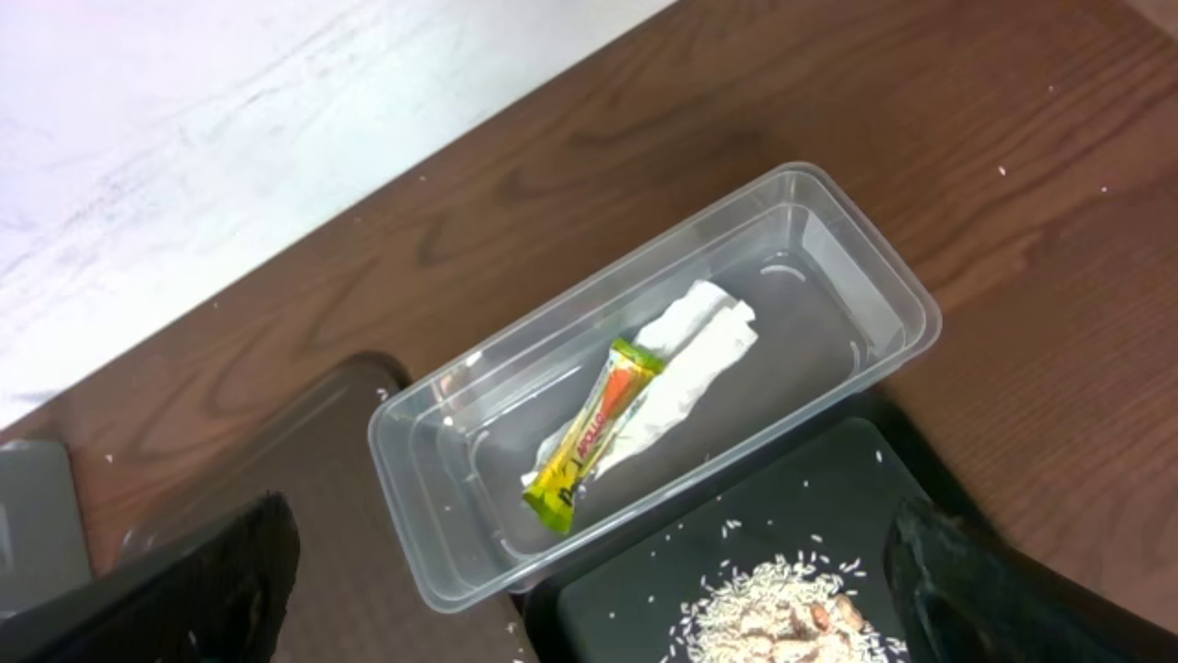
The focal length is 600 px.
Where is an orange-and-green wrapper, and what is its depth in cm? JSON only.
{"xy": [632, 369], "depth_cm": 42.3}
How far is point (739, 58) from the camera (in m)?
0.50
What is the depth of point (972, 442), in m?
0.37
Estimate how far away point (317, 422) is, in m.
0.51
